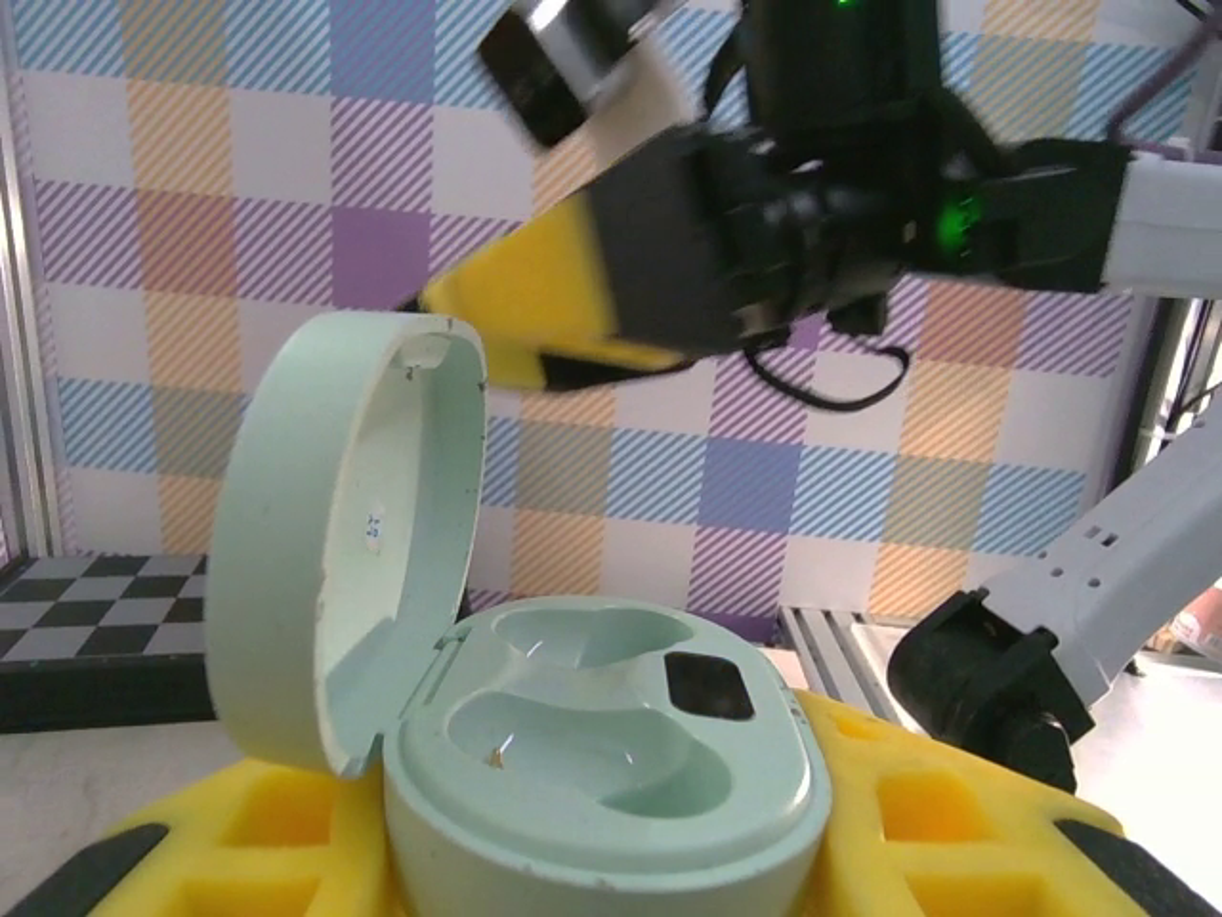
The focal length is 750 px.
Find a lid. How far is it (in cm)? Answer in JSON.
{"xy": [312, 533], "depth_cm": 5.4}
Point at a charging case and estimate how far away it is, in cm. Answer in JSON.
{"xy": [592, 755], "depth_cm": 7.0}
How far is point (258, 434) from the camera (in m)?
0.056
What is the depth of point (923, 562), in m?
0.718
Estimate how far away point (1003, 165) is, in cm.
27.1
